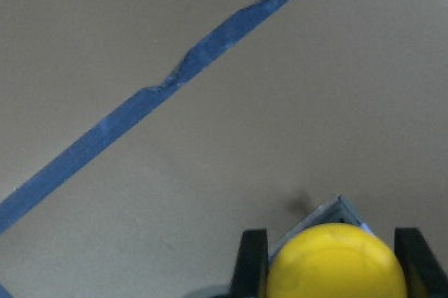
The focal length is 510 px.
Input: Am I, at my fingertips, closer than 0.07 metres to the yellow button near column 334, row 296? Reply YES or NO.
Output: YES.
